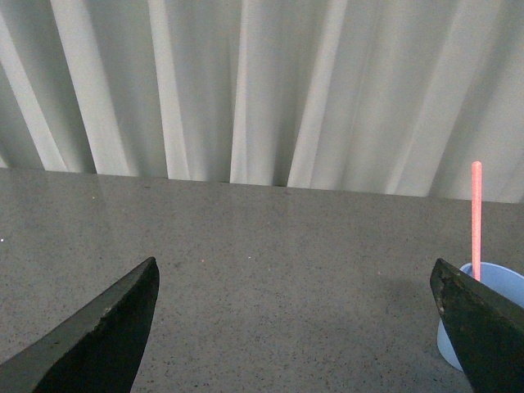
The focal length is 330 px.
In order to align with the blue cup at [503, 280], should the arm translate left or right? Right.
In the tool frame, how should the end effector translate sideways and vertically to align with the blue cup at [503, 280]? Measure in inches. Right 9.6 in / down 6.8 in.
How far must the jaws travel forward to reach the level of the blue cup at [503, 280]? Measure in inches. About 6.9 in.
